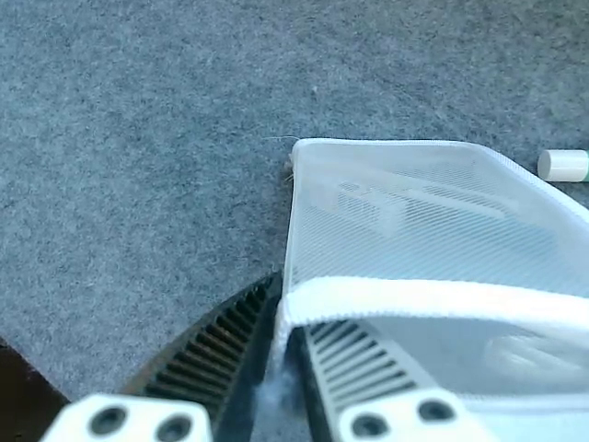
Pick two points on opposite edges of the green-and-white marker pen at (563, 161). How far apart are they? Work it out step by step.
True size ≈ 1.9 cm
Edge pixels: (563, 150), (563, 180)
Size in the image = 180 - 150 = 30 px
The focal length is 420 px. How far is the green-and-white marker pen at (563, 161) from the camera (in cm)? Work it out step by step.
Distance = focal length × true size / size in the image = 420 × 1.9 / 30 = 26.6 cm
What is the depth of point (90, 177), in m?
0.309
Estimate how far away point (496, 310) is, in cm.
10.0
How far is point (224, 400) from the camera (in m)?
0.082
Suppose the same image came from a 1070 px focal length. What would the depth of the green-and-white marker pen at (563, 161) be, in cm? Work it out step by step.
Distance = focal length × true size / size in the image = 1070 × 1.9 / 30 = 67.8 cm
